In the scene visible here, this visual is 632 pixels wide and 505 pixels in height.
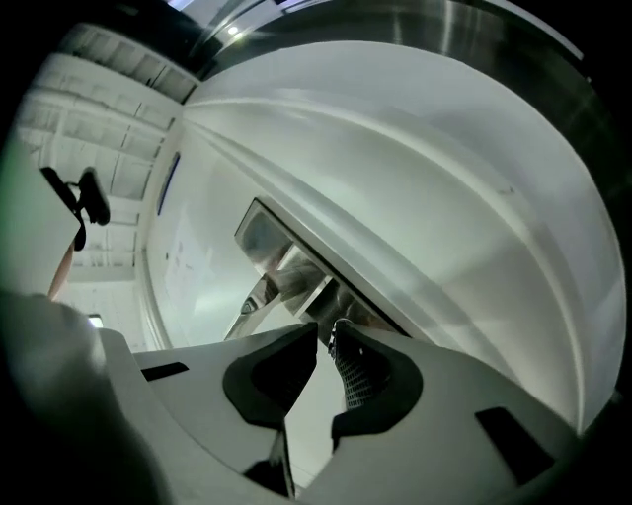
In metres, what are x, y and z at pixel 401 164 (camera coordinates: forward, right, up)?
(0.085, 0.056, 0.059)

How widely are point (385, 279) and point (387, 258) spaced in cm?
1.6

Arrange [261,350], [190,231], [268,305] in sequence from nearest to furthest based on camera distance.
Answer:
[261,350] → [268,305] → [190,231]

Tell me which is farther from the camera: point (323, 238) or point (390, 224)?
point (323, 238)

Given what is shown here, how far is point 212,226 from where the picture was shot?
0.26m

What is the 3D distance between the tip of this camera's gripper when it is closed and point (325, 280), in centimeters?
4.8

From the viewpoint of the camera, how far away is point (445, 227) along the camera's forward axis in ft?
0.26

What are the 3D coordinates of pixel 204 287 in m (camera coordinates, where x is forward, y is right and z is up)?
(0.265, -0.241, -0.076)

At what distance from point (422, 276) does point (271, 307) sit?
12.9 cm

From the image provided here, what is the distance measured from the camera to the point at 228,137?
0.627 ft

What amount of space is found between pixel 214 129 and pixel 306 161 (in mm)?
286

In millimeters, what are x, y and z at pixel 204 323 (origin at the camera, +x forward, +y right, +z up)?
(269, -258, -162)

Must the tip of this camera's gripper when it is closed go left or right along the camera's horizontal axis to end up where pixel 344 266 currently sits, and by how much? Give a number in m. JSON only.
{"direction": "right", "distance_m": 0.032}

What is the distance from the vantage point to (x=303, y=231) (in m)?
0.17

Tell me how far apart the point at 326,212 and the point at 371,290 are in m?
0.08

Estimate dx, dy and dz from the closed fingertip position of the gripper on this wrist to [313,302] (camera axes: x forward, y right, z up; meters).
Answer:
(0.046, 0.001, -0.001)

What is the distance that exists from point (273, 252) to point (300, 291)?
0.06 meters

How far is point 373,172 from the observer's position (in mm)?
97

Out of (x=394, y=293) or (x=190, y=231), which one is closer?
(x=394, y=293)

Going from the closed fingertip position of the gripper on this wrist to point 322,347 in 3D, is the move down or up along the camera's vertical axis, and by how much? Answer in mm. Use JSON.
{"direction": "down", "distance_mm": 57}

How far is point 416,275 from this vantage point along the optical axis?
94mm

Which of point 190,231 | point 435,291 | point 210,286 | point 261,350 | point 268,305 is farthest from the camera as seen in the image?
point 190,231

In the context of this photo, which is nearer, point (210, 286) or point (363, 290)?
point (363, 290)

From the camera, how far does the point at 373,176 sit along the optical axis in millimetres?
97

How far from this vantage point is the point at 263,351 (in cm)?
6.3

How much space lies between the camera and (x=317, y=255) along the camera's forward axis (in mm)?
160
